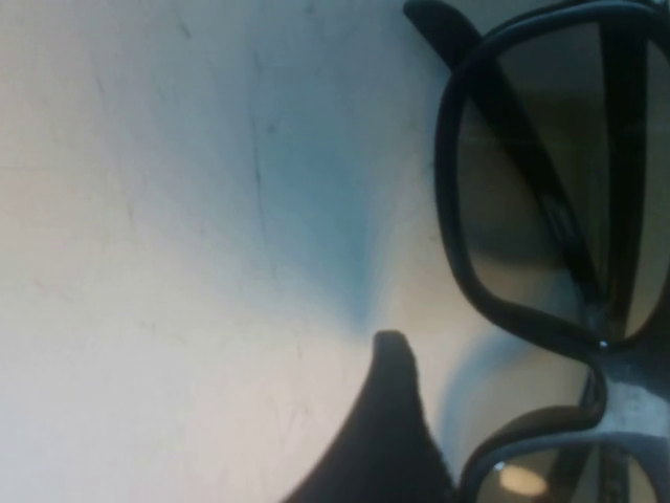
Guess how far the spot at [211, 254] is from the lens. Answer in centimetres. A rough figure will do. 13cm
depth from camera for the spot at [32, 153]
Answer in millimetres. 120mm
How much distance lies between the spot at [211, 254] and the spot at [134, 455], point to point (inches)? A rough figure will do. 2in
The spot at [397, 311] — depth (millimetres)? 136mm
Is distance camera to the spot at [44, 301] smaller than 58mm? Nope
